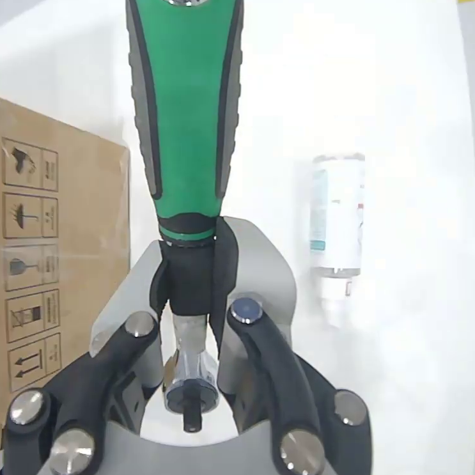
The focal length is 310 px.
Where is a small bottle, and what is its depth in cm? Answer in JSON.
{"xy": [337, 182], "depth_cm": 22.8}
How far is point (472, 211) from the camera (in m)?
0.23
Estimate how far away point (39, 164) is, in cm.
23.2
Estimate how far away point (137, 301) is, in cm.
9.6
